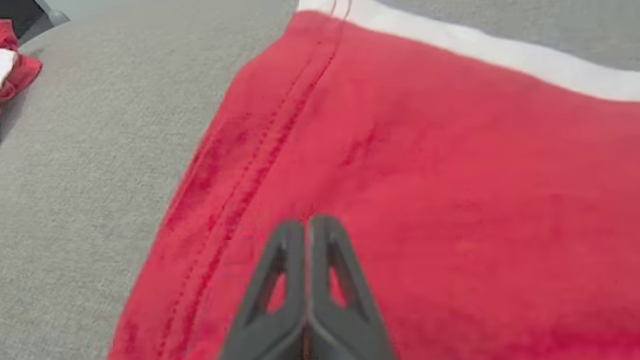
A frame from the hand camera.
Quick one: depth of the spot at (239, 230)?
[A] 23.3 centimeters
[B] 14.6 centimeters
[B] 14.6 centimeters
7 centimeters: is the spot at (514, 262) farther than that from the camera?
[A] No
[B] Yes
[B] Yes
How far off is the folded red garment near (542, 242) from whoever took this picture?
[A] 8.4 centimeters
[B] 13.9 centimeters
[B] 13.9 centimeters
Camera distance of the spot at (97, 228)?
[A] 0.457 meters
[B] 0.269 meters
[B] 0.269 meters
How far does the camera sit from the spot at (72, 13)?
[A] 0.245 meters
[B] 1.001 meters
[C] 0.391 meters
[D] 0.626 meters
[B] 1.001 meters
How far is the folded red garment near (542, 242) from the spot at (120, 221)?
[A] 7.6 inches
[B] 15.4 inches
[A] 7.6 inches
